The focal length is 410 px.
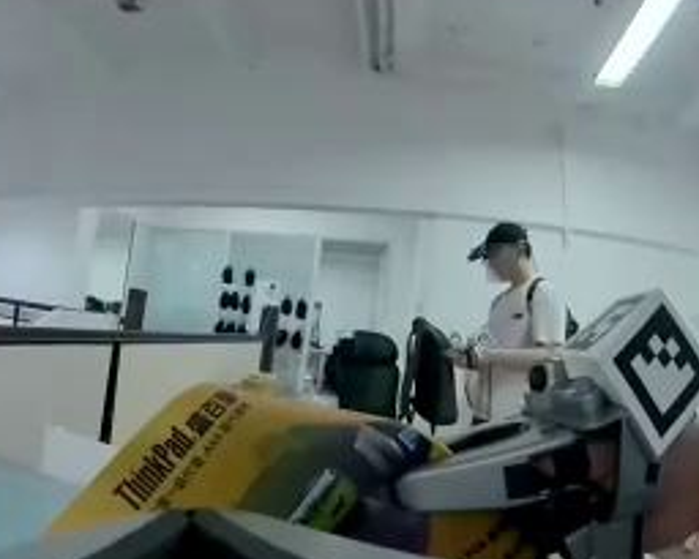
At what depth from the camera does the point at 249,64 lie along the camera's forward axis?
3570 millimetres

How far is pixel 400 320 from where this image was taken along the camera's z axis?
4.881 metres

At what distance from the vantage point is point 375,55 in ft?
11.228

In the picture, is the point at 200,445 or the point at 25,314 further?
the point at 25,314

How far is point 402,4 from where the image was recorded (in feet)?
9.093

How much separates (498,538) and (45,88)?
5.254m

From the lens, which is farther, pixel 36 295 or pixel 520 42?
pixel 36 295

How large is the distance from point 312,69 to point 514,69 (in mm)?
1748

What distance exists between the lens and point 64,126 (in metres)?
3.538

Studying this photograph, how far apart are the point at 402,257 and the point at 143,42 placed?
11.665ft

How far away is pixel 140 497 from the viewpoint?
17.6cm

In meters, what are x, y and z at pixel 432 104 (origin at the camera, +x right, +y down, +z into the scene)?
(0.754, -1.446, 3.546)

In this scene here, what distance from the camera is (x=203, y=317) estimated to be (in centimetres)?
489.1

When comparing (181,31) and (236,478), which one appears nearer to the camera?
(236,478)

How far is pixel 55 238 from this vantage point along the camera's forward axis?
3601 mm

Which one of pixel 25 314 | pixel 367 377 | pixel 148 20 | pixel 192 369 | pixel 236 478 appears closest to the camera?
pixel 236 478

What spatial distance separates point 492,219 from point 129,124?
133.29 inches

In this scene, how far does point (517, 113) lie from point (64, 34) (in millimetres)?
4007

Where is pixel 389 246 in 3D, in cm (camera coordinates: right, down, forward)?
(46.5, -38.1, 504.8)

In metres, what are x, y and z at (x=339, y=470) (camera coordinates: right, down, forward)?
(0.000, 0.104, 0.219)

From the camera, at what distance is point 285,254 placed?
5.152 m

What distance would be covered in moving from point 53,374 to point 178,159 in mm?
3155

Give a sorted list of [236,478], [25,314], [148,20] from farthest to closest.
[25,314]
[148,20]
[236,478]
